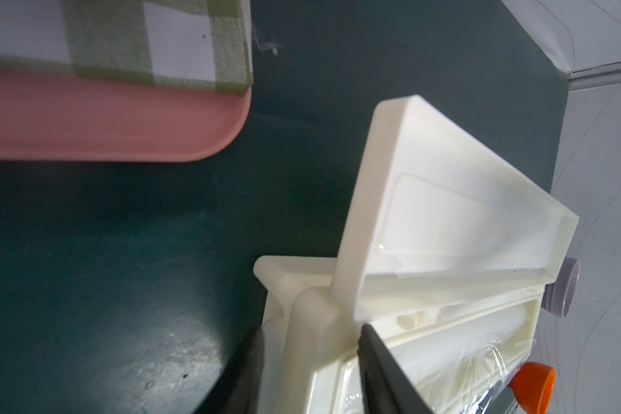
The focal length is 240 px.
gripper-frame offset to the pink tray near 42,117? Left: 10.0 cm, then up: 7.6 cm, then forward: 3.0 cm.
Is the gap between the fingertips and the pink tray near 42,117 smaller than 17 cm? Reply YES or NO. YES.
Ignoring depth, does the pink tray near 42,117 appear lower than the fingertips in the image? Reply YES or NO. NO.
